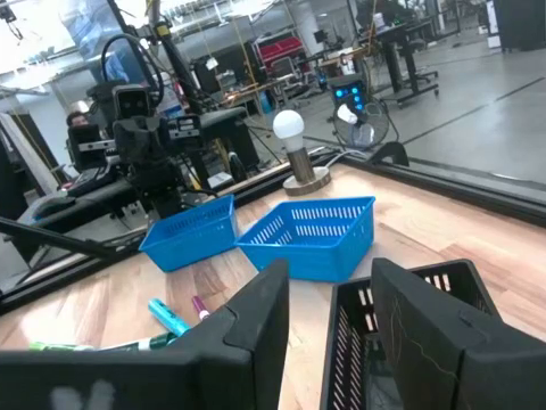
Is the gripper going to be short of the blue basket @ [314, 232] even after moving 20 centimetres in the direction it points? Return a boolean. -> true
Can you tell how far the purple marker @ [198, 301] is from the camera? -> 46.2 centimetres from the camera.
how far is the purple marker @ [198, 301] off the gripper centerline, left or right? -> Close to 13.2 centimetres left.
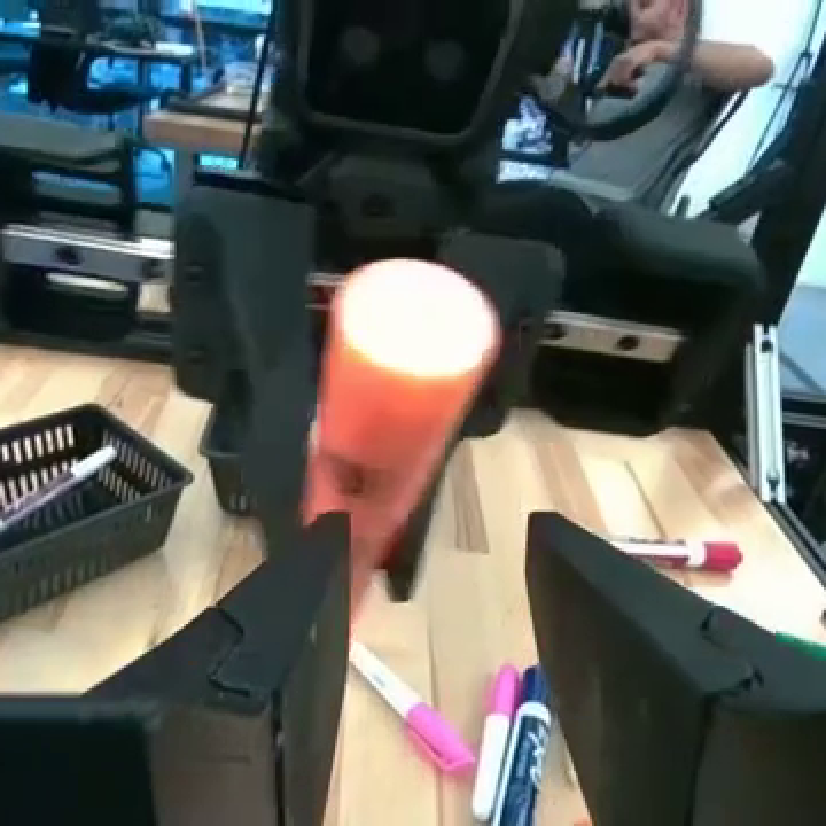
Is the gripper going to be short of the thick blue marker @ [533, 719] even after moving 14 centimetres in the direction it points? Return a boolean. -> true
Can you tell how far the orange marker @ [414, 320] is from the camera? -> 9.2 centimetres from the camera.
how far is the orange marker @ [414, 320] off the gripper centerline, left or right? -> Close to 0.5 centimetres left.
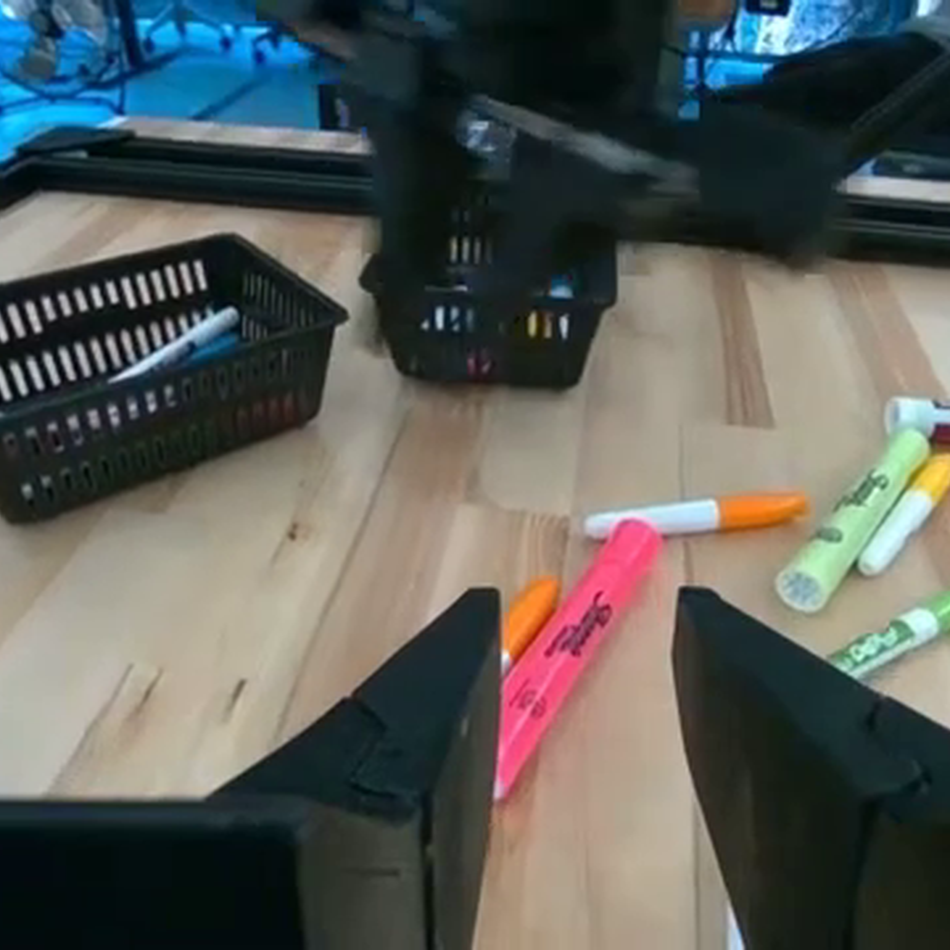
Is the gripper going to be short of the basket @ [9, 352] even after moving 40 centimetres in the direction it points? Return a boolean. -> false
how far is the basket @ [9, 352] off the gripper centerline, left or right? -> Close to 22.8 centimetres left.
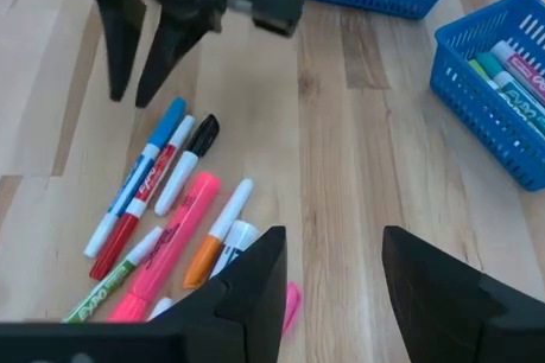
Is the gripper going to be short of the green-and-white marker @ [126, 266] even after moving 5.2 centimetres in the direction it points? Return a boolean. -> true
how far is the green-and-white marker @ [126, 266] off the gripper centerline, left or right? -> Close to 12.3 centimetres left.
